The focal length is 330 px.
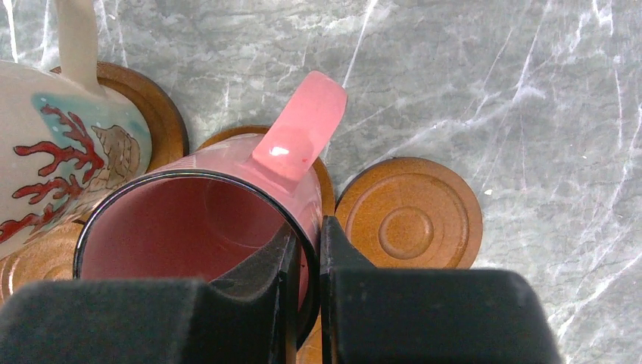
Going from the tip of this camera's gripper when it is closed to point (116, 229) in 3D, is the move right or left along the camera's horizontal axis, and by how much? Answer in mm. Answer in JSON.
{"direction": "left", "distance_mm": 72}

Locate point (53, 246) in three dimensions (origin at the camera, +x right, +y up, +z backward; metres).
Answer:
(-0.194, -0.047, -0.231)

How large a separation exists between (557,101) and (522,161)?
0.05 meters

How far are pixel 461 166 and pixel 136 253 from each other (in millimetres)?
210

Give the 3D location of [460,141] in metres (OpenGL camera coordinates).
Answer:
(0.097, 0.028, -0.237)

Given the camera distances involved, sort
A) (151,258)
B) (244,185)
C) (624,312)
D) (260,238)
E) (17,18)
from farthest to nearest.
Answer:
(624,312), (17,18), (260,238), (151,258), (244,185)

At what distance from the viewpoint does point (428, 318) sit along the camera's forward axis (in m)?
0.03

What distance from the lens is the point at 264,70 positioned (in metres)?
0.22

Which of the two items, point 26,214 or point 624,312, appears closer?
point 26,214

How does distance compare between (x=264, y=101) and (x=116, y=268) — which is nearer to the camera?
(x=116, y=268)

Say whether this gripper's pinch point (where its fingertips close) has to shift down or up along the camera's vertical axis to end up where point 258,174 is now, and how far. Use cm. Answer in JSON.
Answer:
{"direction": "up", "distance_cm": 2.1}

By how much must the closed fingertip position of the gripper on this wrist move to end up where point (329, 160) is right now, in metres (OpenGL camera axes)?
(0.008, 0.033, -0.087)

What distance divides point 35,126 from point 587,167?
0.33m

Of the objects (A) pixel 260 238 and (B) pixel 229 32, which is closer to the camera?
(A) pixel 260 238

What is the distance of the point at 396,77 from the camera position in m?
0.23

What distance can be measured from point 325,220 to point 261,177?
0.03m

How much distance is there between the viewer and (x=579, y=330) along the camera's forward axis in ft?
0.89

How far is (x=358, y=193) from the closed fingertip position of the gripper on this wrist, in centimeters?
8.6

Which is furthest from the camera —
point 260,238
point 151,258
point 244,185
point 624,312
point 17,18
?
point 624,312

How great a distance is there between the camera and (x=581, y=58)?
0.23 meters

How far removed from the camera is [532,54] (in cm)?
22.7

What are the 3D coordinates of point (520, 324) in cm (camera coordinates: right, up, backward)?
(1.8, -1.3, -3.1)

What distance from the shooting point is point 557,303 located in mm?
266

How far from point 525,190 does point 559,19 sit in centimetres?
12.1

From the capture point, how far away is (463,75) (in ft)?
0.75

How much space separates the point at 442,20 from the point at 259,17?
12.3 cm

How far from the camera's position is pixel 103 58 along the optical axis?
0.22 m
